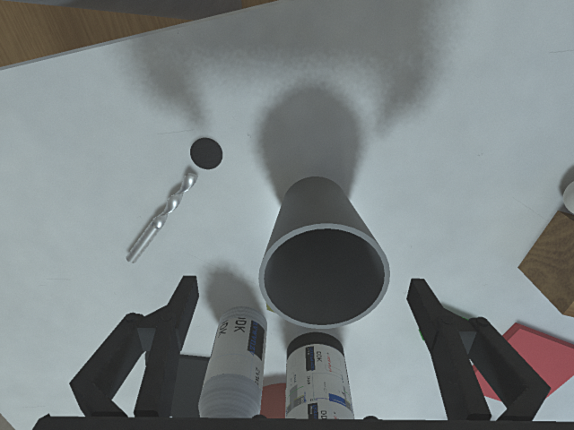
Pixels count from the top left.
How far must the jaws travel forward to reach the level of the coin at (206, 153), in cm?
Approx. 10.7 cm.
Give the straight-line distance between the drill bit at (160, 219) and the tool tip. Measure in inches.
Approx. 5.9 in.
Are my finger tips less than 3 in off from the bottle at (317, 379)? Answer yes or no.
No.
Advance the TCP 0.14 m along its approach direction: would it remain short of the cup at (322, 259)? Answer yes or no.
No.
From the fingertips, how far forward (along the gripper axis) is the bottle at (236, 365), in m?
Approx. 0.039 m.
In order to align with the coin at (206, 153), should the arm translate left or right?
Left.
